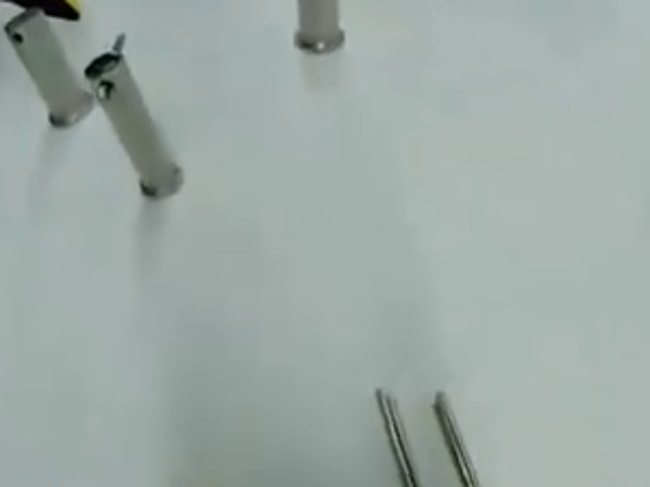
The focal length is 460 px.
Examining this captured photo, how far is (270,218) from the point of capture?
167mm

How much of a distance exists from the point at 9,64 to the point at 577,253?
35.7cm

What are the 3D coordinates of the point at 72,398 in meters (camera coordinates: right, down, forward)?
(-0.086, 0.050, 0.133)

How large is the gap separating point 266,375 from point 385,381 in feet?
0.120

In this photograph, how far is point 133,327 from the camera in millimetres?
146

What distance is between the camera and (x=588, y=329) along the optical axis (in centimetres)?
14.0

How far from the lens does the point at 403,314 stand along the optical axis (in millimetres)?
145

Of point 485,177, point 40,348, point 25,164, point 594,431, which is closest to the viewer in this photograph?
point 594,431

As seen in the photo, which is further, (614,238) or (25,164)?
(25,164)

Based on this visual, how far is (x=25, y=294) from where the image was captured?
0.155 meters

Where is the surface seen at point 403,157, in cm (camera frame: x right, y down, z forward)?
(3.1, -3.5, 18.0)

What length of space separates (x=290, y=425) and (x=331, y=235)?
0.067 metres

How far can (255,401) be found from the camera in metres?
0.132

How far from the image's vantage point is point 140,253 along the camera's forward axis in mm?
162

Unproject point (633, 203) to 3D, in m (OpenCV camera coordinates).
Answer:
(0.133, -0.022, 0.168)

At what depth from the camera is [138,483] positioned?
4.66 inches

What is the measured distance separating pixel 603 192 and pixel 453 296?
90 mm

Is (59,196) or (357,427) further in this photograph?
(59,196)

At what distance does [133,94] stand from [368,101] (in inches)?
4.06

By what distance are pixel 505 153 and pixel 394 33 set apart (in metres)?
0.096

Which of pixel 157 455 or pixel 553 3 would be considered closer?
pixel 157 455

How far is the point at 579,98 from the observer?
0.202 metres

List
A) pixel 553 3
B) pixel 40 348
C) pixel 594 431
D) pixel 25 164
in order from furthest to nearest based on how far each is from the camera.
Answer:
pixel 553 3
pixel 25 164
pixel 40 348
pixel 594 431
